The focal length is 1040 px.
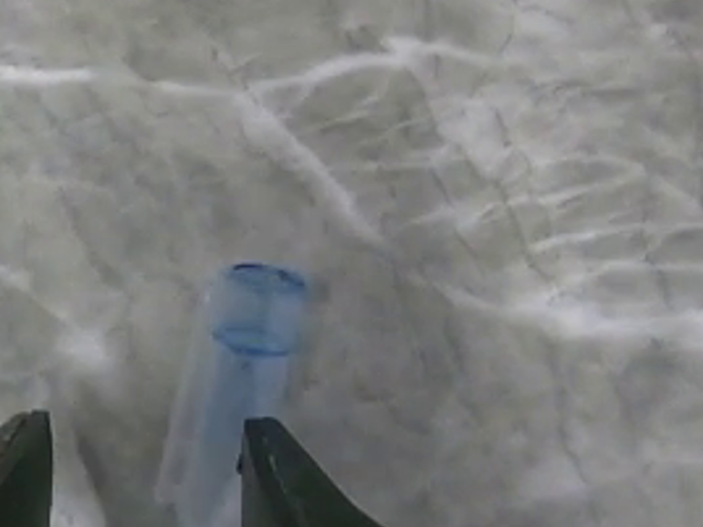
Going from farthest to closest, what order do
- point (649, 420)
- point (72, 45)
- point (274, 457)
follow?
1. point (649, 420)
2. point (72, 45)
3. point (274, 457)

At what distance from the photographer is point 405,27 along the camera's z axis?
0.15m

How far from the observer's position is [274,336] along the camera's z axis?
15.8cm

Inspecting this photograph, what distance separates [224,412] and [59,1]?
0.07 meters

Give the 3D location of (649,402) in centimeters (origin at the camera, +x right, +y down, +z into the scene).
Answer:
(4.4, 2.1, 16.5)

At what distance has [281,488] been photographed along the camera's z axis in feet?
0.36

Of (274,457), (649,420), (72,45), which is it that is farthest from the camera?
(649,420)

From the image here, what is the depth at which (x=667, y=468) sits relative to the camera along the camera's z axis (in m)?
0.17

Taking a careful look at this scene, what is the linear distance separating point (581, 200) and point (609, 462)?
42 mm

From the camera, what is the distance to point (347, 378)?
160 millimetres

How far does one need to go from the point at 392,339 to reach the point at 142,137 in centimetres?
4.8

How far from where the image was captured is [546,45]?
0.15 m

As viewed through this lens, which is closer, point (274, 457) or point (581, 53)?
point (274, 457)

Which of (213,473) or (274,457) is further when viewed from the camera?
(213,473)

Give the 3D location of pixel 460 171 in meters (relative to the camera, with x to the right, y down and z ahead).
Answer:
(0.015, -0.013, 0.154)

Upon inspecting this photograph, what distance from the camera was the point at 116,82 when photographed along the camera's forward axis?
0.15 metres

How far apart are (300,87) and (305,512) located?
68 mm

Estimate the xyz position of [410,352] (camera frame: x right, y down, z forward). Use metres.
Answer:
(0.008, 0.014, 0.160)

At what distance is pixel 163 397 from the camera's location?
0.16 metres

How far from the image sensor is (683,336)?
16.3 centimetres

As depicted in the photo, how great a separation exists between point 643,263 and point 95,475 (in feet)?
0.29
